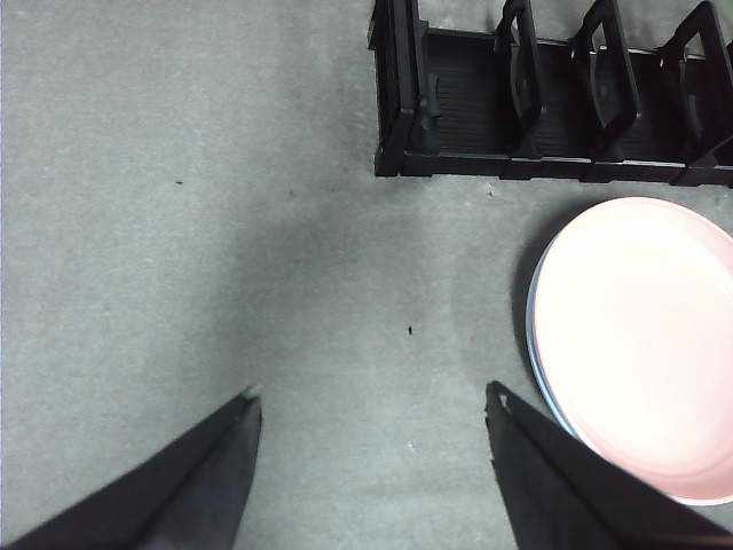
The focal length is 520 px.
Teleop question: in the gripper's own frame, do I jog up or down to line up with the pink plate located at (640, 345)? down
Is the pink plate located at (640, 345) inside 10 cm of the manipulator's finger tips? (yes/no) no
